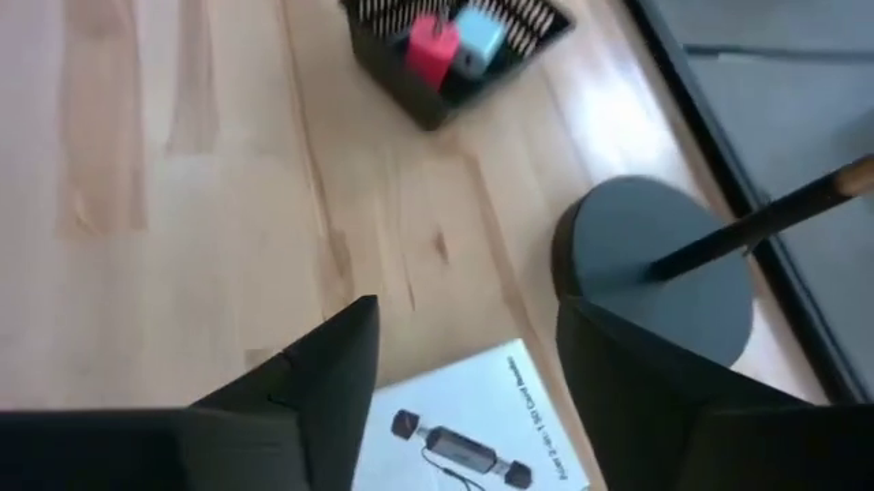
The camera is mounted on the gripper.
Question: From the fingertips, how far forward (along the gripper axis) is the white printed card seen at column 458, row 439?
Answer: About 3.1in

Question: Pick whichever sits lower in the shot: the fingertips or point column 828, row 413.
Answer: Point column 828, row 413

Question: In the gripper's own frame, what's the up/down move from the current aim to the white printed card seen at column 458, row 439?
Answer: Down by 4.6in

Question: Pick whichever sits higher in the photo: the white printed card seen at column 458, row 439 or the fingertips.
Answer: The fingertips

